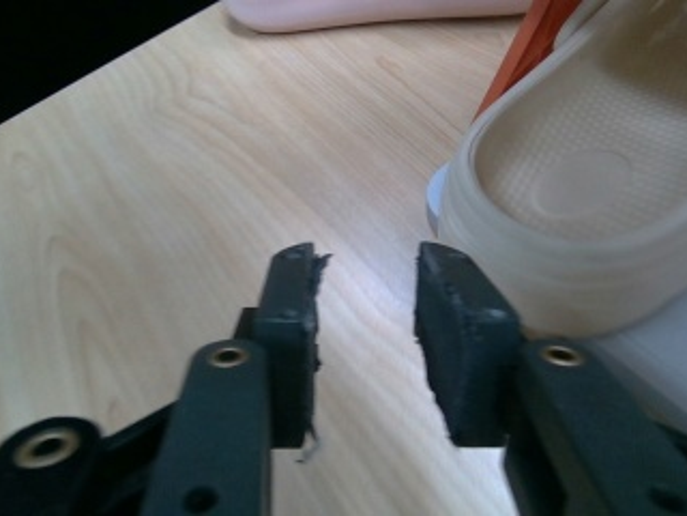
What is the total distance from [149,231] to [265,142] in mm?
82

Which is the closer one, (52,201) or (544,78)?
(544,78)

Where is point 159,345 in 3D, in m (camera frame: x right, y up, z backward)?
(-0.084, -0.040, -0.211)

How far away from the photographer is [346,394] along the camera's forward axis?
184 mm

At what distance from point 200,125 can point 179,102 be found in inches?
1.36

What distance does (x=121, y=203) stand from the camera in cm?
26.6

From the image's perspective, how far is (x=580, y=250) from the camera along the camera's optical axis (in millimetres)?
129

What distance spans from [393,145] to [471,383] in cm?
19.2

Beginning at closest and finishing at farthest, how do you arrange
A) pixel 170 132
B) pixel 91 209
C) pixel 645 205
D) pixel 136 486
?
pixel 136 486
pixel 645 205
pixel 91 209
pixel 170 132

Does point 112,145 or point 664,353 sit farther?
point 112,145

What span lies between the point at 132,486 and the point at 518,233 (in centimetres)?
11.5

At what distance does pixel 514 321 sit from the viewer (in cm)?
7.6

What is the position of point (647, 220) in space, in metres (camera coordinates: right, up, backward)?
(0.095, 0.012, -0.148)

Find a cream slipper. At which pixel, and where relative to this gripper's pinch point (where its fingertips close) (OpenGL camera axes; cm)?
(617, 183), offset (8.9, 3.2, -5.1)

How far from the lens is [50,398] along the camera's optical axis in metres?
0.206

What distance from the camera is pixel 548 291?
0.143 meters

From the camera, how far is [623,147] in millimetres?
173

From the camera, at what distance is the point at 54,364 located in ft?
0.708
